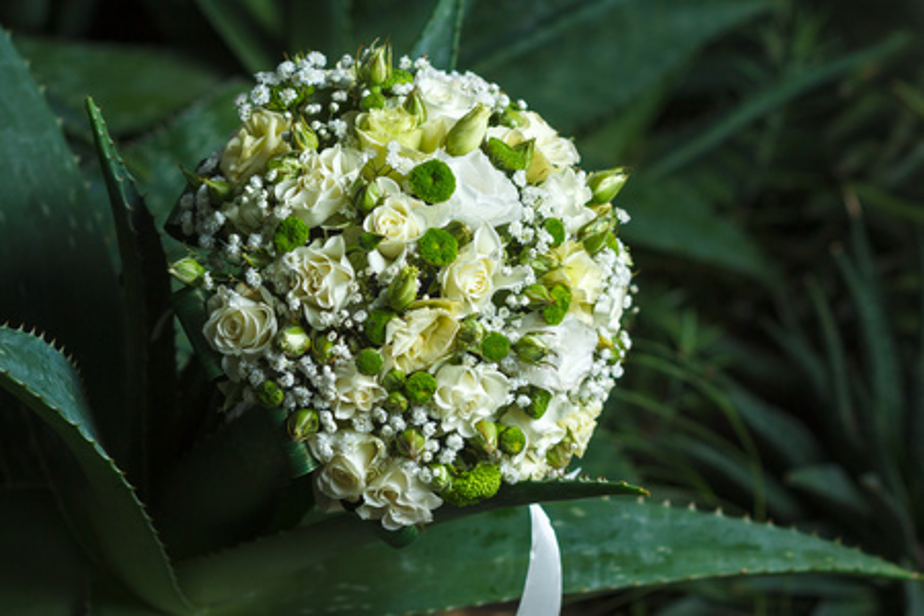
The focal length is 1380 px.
Operator: Is the width of the round floral bouquet near column 409, row 280 above 50 centimetres? Reply YES or NO.
Robot: NO
Operator: Tell me the actual length of the green round bud near column 473, row 485.
Robot: About 3.0 centimetres
Operator: Measure the cream colored rose near column 321, row 183 for me, longest side.
Robot: About 4.2 centimetres
